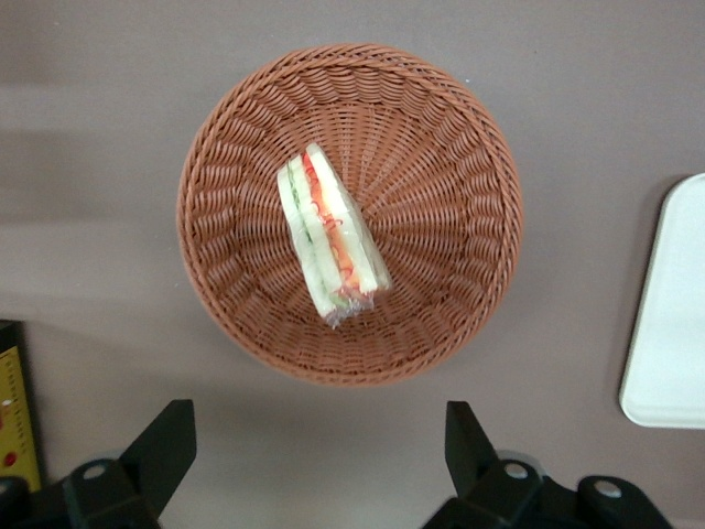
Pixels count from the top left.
which of the round reddish-brown basket at (x=225, y=153) and the cream tray at (x=674, y=332) does the camera see from farther away
Answer:
the cream tray
Looking at this photo, would you say the spot at pixel (x=114, y=290) is nearer to the camera than the spot at pixel (x=466, y=101)?
Answer:
no
What is the distance between the camera and the sandwich at (x=331, y=237)? A rough figure will do.
Answer:
around 32cm
Estimate the true distance between the round reddish-brown basket at (x=225, y=153) and the cream tray at (x=674, y=332). A rough figure will do.
Answer:
around 47cm
Distance from camera to the spot at pixel (x=514, y=81): does it exceed 50cm?
Answer:
no
Could you estimate how far the spot at pixel (x=337, y=428) is from the camera? A rough figure will do.
Answer:
around 48cm
Depth of the spot at pixel (x=15, y=317) from the viewer? A rough figure will do.
Answer:
around 45cm
